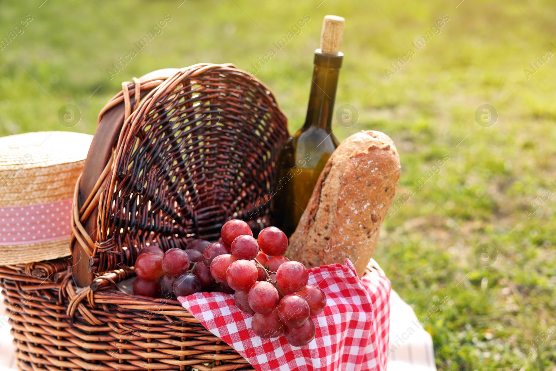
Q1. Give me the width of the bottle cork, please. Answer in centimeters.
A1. Probably around 2.4 centimetres.

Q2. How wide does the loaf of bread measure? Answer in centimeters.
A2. It's about 7.6 centimetres across.

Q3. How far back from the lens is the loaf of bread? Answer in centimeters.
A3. It's 62.0 centimetres away.

